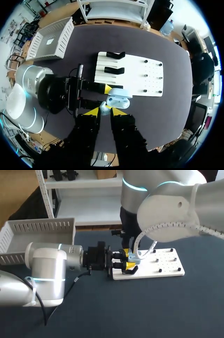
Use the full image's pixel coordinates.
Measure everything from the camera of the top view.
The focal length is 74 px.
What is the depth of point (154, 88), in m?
0.263
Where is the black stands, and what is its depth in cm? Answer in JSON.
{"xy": [114, 55], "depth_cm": 26.0}
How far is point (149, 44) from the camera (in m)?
0.289
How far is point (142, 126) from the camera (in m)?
0.258
